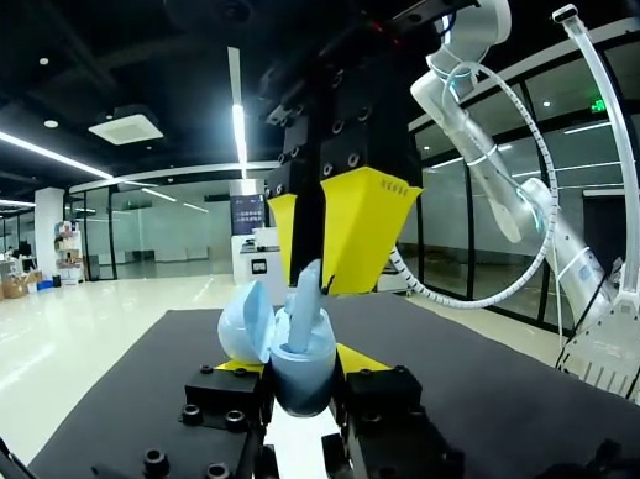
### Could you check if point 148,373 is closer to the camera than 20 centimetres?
No

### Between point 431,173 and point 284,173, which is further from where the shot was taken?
Point 431,173 sits farther back.

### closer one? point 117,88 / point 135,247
Point 117,88 sits closer.

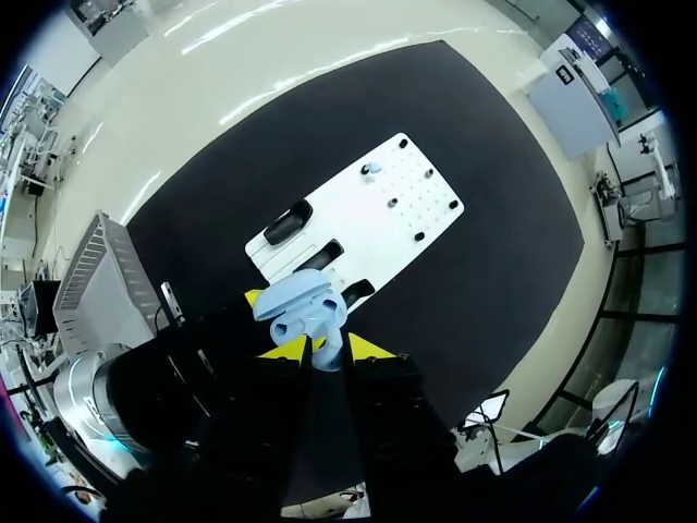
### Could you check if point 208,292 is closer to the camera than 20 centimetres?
No

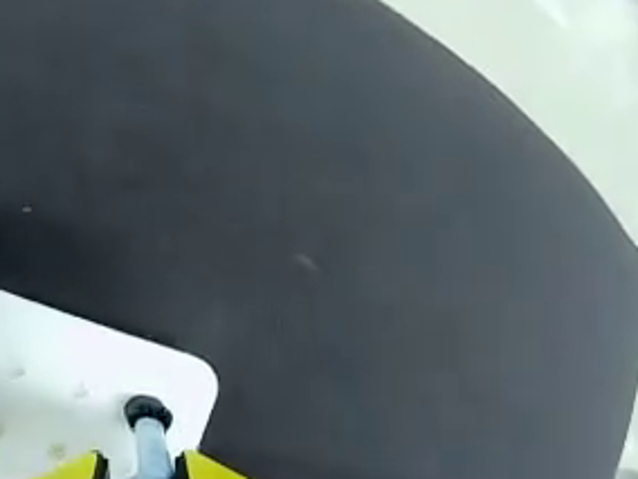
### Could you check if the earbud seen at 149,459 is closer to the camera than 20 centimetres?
Yes

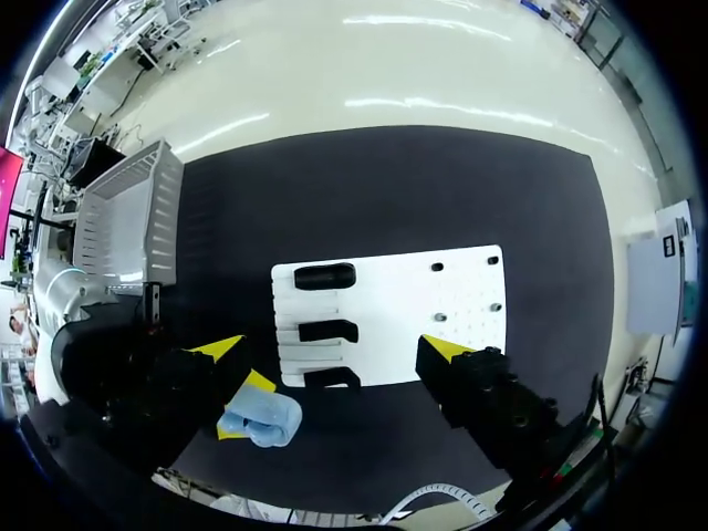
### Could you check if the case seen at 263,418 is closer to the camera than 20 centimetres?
Yes

